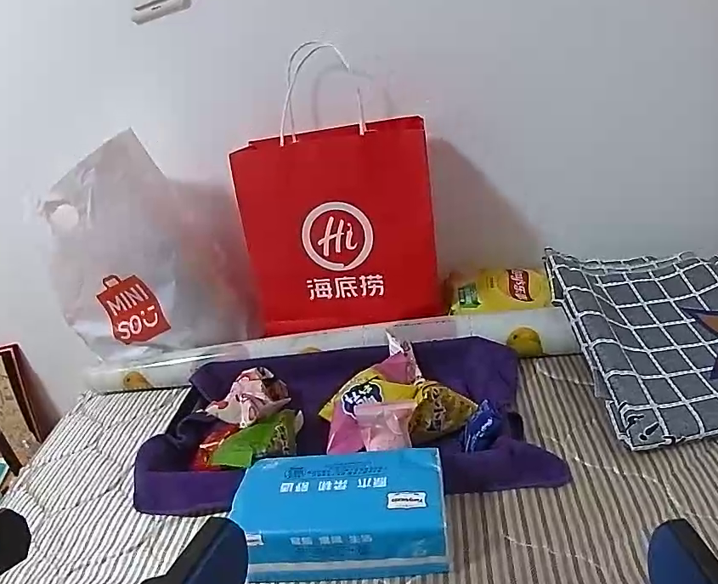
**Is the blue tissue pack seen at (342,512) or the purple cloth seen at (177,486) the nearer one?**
The blue tissue pack

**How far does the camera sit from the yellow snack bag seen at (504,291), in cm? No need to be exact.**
67 centimetres

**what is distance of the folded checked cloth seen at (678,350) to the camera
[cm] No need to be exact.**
49 centimetres

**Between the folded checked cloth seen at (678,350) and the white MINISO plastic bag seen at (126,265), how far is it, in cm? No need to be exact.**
65 centimetres

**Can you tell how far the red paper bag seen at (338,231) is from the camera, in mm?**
611 millimetres

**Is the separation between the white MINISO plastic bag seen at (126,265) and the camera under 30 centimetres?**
No

